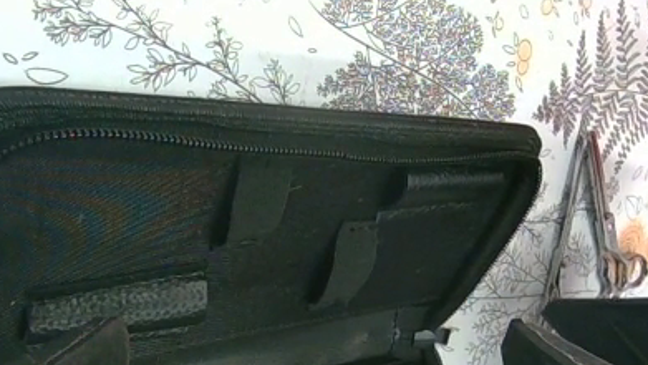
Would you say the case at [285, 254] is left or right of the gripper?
left

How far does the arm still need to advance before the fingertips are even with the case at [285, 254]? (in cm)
6.2 centimeters

